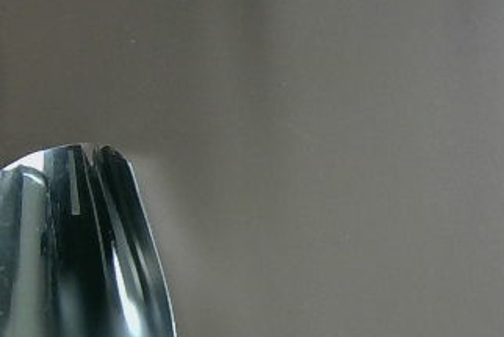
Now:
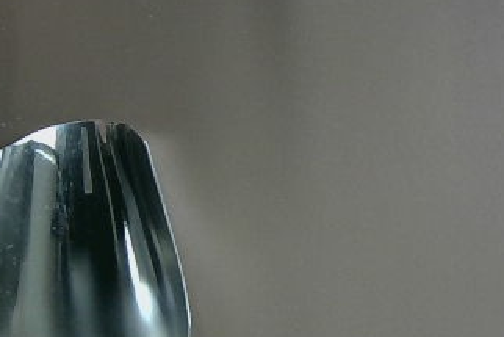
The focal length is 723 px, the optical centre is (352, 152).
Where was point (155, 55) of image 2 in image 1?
[139, 79]
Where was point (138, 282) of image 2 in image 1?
[126, 301]
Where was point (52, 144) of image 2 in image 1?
[40, 168]
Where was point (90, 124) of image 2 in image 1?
[76, 148]
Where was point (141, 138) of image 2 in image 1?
[126, 160]
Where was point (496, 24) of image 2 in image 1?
[469, 38]
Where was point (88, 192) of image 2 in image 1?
[76, 213]
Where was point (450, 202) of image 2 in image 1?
[429, 213]
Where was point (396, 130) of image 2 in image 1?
[375, 145]
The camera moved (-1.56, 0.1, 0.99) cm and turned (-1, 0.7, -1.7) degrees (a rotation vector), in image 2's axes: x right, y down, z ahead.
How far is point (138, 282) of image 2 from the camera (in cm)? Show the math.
Match in image 1: (126, 301)
Lens distortion: small
With the camera's turn undone = (126, 301) rotated by (1, -0.7, 1.7) degrees = (113, 282)
Disparity in x = 113 - 138 = -25 px
Pixels from centre = 113 - 352 = -239 px
Depth = (focal length * move right - pixels from centre * move ahead) / disparity = (723 * (-1.56) - (-239) * 0.99) / (-25) = (-1127.88 - (-236.61)) / (-25) = -891.27 / (-25) = 35.7 cm
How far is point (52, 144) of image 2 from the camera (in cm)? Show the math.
Match in image 1: (40, 168)
Lens distortion: small
With the camera's turn undone = (40, 168) rotated by (1, -0.7, 1.7) degrees = (29, 146)
Disparity in x = 29 - 52 = -23 px
Pixels from centre = 29 - 352 = -323 px
Depth = (focal length * move right - pixels from centre * move ahead) / disparity = (723 * (-1.56) - (-323) * 0.99) / (-23) = (-1127.88 - (-319.77)) / (-23) = -808.11 / (-23) = 35.1 cm
